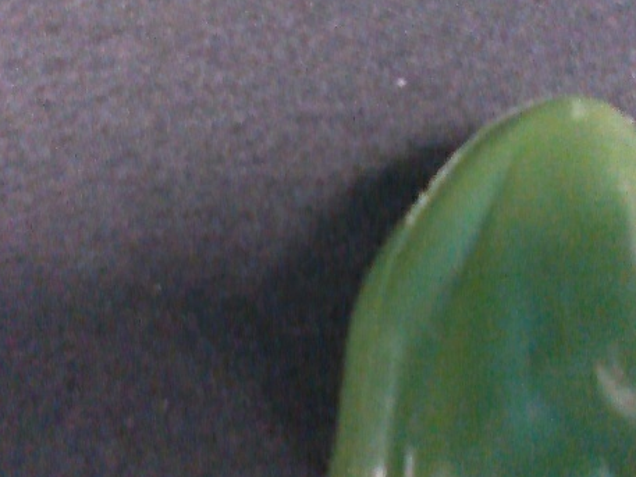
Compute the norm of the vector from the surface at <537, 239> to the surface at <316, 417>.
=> I'd say 4.3 cm.
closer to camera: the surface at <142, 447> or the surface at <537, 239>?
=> That's the surface at <537, 239>.
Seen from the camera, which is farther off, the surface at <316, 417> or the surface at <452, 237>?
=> It's the surface at <316, 417>.
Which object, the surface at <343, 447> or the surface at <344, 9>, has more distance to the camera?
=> I think the surface at <344, 9>.
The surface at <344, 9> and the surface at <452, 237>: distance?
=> About 4.0 cm.
